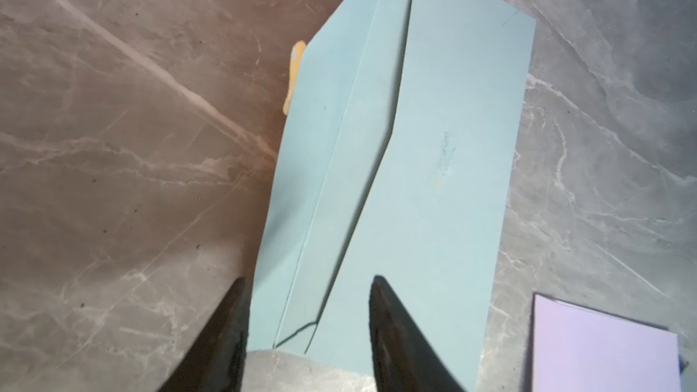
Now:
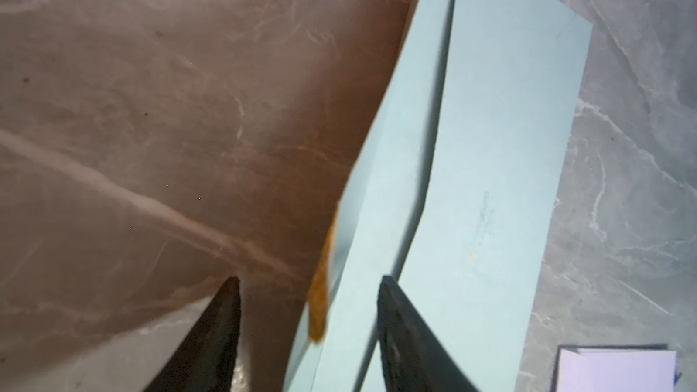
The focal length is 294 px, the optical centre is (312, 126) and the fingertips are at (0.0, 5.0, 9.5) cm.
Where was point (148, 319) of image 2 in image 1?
[185, 176]
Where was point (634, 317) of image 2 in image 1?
[619, 286]
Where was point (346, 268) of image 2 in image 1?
[327, 171]
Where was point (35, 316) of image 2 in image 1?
[118, 156]
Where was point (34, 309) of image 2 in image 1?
[118, 151]
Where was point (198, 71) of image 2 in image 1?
[234, 20]
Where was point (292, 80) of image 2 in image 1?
[294, 32]
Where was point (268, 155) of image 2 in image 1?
[275, 79]
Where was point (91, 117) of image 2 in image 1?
[169, 40]
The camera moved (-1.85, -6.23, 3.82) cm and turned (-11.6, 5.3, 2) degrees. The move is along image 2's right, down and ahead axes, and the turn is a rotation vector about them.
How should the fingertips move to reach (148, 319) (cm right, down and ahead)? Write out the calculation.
Match in image 1: (185, 176)
Lens distortion: small
Corrected for the turn = (185, 176) rotated by (11.6, -5.3, -2) degrees = (154, 122)
Parallax in y = 122 - 319 = -197 px
Pixels from centre = 122 - 126 = -4 px
Depth = (focal length × move down - pixels from centre × move ahead) / parallax = (294 × (-6.23) - (-4) × 3.82) / (-197) = (-1831.62 - (-15.28)) / (-197) = -1816.34 / (-197) = 9.2 cm
Right of the camera ≈ -5.1 cm
Down from the camera ≈ 5.7 cm
Offset = (right, down, depth) - fingertips = (-5.1, 5.7, 9.2) - (0.0, 5.0, 9.5) = (-5.1, 0.7, -0.3) cm
Would closing now pinch that exact spot? no
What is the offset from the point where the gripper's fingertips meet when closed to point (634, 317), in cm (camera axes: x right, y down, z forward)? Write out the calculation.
Match in image 1: (619, 286)
Lens distortion: small
Corrected for the turn = (619, 286) rotated by (11.6, -5.3, -2) degrees = (551, 198)
Parallax in y = 198 - 317 = -119 px
Pixels from centre = 198 - 126 = 72 px
Depth = (focal length × move down - pixels from centre × move ahead) / parallax = (294 × (-6.23) - 72 × 3.82) / (-119) = (-1831.62 - 275.04) / (-119) = -2106.66 / (-119) = 17.7 cm
Right of the camera ≈ 19.5 cm
Down from the camera ≈ 10.8 cm
Offset = (right, down, depth) - fingertips = (19.5, 10.8, 17.7) - (0.0, 5.0, 9.5) = (19.5, 5.8, 8.2) cm
Would closing now pinch that exact spot? no
